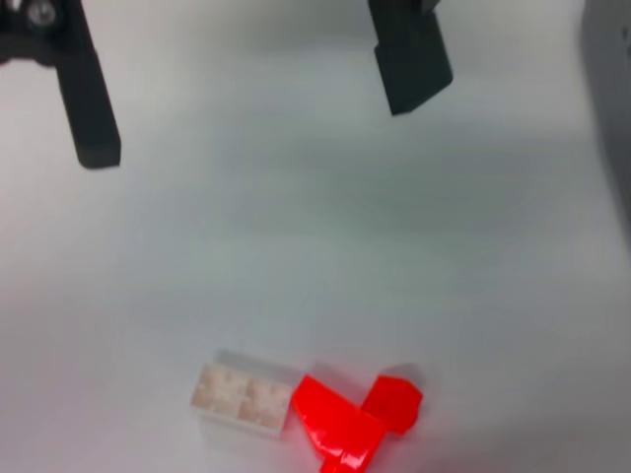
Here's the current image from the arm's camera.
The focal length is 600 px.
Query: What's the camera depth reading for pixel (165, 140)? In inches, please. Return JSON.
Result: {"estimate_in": 10.0}
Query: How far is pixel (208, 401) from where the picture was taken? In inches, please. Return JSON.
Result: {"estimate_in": 7.6}
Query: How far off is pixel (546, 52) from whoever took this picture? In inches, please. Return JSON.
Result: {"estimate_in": 11.0}
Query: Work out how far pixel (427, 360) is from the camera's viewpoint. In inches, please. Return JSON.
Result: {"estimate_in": 8.3}
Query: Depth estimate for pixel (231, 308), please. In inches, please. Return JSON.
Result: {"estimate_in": 8.6}
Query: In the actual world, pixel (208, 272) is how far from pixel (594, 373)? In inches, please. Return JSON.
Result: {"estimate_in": 5.6}
